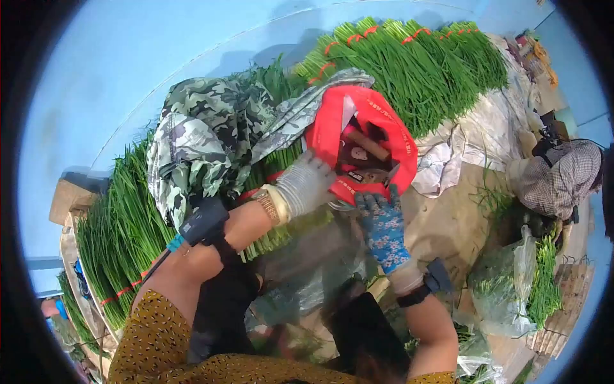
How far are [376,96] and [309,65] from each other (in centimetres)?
42.1

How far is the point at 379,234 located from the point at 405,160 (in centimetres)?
18.0

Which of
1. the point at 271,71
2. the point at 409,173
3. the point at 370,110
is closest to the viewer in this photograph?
the point at 409,173

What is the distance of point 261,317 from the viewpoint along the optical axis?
62.5 cm

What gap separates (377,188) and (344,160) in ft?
0.427

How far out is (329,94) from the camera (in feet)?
1.306

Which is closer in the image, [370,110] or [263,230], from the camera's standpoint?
[263,230]

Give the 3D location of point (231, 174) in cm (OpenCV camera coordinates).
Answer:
(-18.0, -3.6, 37.2)

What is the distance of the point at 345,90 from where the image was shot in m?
0.396

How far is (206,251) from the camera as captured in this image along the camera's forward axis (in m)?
0.225

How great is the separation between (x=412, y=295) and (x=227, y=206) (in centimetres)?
40.1

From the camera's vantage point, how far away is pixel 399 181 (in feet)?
1.177

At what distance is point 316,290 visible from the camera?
2.169 feet

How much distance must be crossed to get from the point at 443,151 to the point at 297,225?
68.9 cm

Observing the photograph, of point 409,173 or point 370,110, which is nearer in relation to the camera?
point 409,173

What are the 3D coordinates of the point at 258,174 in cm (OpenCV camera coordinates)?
(-13.2, -3.8, 41.2)

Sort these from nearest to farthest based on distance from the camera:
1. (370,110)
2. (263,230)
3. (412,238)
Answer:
(263,230) < (370,110) < (412,238)

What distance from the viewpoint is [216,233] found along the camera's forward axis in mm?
231

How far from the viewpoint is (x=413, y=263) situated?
0.300 metres

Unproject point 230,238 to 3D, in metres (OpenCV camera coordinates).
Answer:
(-0.126, 0.065, 0.252)

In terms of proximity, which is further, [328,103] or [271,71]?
[271,71]

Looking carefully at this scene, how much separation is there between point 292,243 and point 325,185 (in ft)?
1.314

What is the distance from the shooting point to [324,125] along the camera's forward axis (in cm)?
41.9
